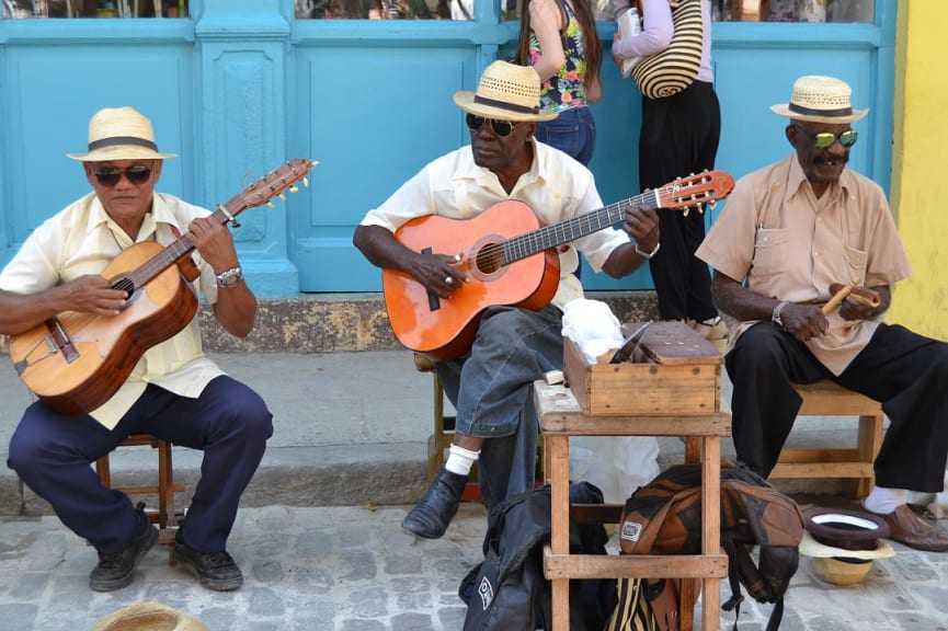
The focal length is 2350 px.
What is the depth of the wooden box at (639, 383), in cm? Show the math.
Edges: (563, 370), (722, 370)
True size ≈ 38.6 cm
Size in pixels = 722 − 563 = 159 px
Depth = focal length × true size / size in pixels = 2350 × 38.6 / 159 = 570.5 cm
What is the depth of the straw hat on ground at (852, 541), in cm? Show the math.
Edges: (799, 547), (893, 548)
True size ≈ 28.7 cm
Size in pixels = √((893 − 799)² + (548 − 547)²) = 94 px
Depth = focal length × true size / size in pixels = 2350 × 28.7 / 94 = 717.5 cm
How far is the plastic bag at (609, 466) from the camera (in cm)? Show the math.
Edges: (569, 469), (660, 469)
True size ≈ 29.3 cm
Size in pixels = 660 − 569 = 91 px
Depth = focal length × true size / size in pixels = 2350 × 29.3 / 91 = 756.6 cm
